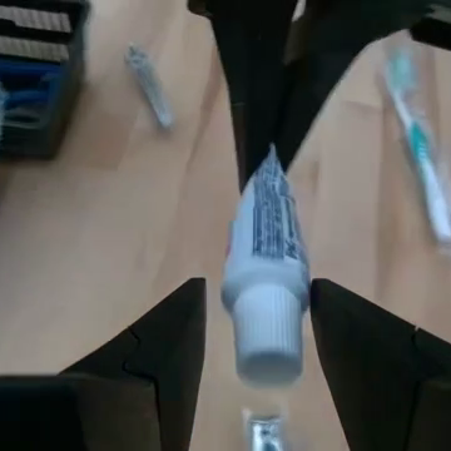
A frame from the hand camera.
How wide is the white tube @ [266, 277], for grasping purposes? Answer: About 2.2 cm.
